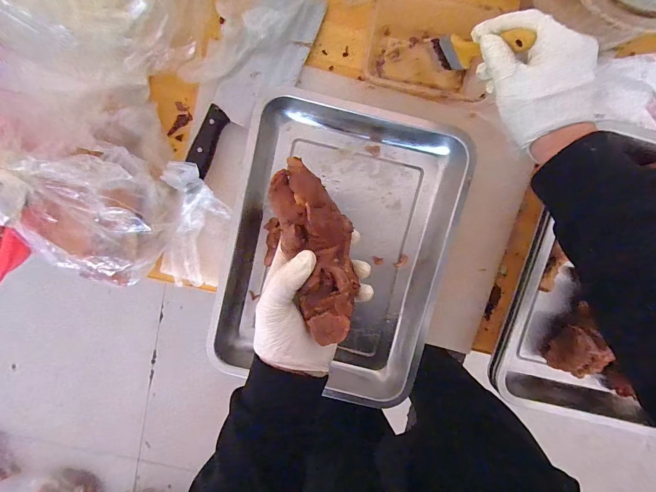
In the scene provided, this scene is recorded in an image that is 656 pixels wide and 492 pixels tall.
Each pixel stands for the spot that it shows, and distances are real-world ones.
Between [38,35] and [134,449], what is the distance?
145.9cm

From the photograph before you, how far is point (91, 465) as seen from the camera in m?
1.285

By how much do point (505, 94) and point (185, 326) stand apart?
51.55 inches

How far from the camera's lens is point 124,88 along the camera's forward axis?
438 millimetres

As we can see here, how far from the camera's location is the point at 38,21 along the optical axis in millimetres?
324

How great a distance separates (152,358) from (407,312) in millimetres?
1165

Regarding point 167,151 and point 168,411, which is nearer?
point 167,151

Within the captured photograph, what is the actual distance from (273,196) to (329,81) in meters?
0.272

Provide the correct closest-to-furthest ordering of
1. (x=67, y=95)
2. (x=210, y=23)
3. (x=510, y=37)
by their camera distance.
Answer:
(x=510, y=37) → (x=67, y=95) → (x=210, y=23)

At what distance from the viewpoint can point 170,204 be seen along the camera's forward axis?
47.4cm

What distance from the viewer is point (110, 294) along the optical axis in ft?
3.779

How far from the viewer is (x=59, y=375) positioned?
1252mm

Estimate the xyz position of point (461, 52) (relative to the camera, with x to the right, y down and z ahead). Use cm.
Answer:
(16.1, -23.4, 39.3)

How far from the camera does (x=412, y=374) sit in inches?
17.67

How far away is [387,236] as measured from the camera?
0.478 metres

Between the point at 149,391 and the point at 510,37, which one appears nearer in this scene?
the point at 510,37

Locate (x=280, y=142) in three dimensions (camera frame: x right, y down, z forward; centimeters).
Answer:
(-6.6, -14.5, 45.5)

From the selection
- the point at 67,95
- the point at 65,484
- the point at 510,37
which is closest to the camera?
the point at 510,37

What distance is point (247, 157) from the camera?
42.2 centimetres

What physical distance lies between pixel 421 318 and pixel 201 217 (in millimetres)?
336

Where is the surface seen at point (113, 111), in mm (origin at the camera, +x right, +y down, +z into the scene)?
(-279, -175, 423)

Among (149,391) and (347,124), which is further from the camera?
(149,391)

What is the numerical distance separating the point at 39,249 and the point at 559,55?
22.54 inches
